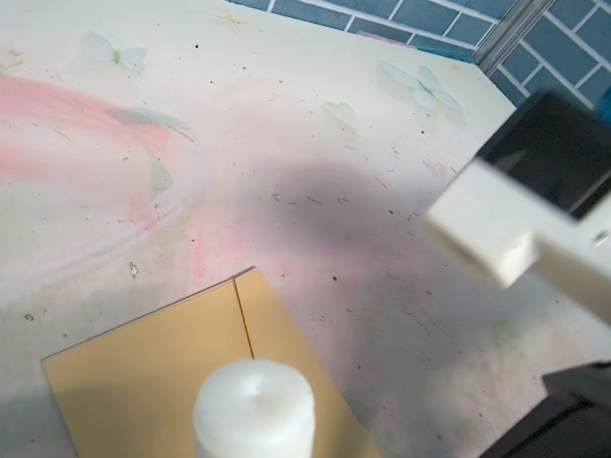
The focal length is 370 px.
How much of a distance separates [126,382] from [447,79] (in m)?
0.554

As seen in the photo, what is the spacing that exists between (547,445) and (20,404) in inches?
6.66

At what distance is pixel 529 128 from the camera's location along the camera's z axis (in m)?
0.119

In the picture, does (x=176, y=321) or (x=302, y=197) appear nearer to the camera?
(x=176, y=321)

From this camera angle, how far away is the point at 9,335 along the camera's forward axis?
0.411ft

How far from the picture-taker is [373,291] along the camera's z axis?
0.240 meters

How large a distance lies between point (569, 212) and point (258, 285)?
0.437ft

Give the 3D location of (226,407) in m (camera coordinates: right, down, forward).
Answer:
(-0.015, 0.031, 0.064)

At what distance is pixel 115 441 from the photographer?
12.2 cm

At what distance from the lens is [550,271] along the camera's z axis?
0.387 feet

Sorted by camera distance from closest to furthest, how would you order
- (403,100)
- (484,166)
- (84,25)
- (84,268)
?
(484,166), (84,268), (84,25), (403,100)

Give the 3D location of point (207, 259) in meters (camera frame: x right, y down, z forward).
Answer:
(-0.054, 0.016, 0.192)

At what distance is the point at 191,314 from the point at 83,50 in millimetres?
198

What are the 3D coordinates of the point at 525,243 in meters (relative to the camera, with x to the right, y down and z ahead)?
(0.059, 0.005, 0.113)

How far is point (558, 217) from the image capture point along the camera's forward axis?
0.111 m

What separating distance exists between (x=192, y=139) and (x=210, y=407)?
208mm

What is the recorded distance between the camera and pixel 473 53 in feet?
2.325

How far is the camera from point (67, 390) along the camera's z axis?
0.124 meters

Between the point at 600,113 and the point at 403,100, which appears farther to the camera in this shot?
the point at 403,100

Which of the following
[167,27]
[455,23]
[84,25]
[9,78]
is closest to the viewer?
[9,78]

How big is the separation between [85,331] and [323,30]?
0.422 m

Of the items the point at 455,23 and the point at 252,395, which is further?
the point at 455,23

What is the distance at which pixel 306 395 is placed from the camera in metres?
0.069
